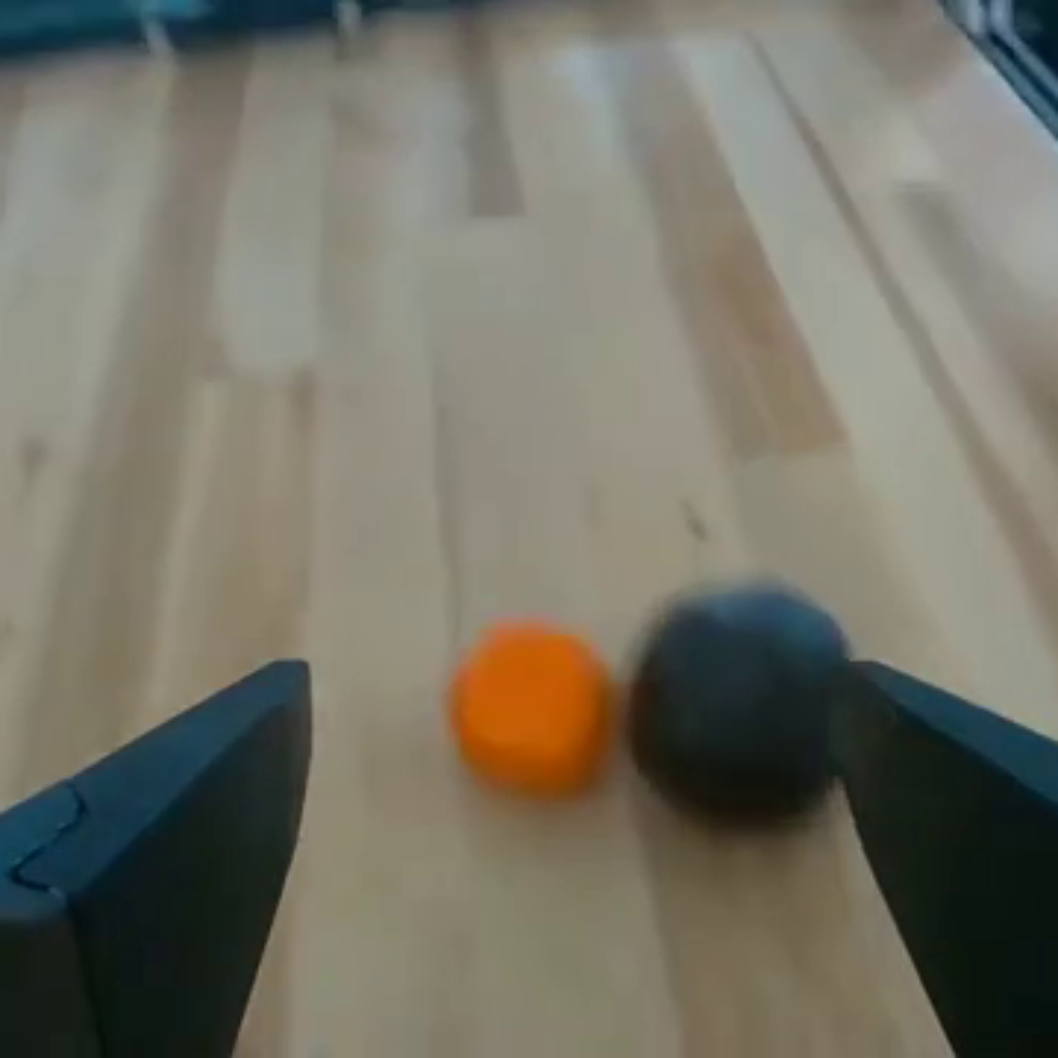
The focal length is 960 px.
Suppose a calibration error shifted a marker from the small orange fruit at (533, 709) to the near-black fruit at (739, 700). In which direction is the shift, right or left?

right

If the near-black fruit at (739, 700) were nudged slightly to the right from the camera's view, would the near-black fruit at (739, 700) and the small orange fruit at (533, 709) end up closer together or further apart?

further apart

